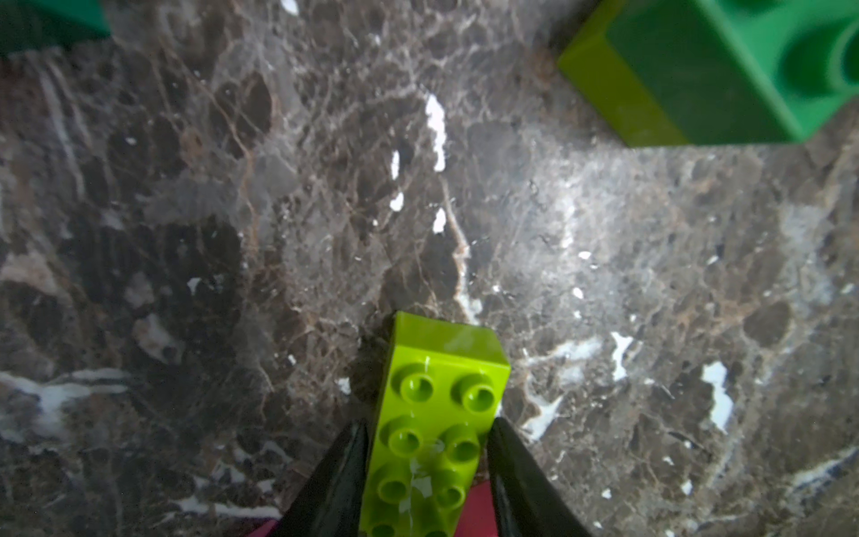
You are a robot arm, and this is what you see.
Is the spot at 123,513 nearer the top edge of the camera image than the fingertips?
no

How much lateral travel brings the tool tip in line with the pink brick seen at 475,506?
2.0 cm right

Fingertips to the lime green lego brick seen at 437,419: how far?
1.6 cm

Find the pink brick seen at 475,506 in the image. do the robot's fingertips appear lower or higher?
higher

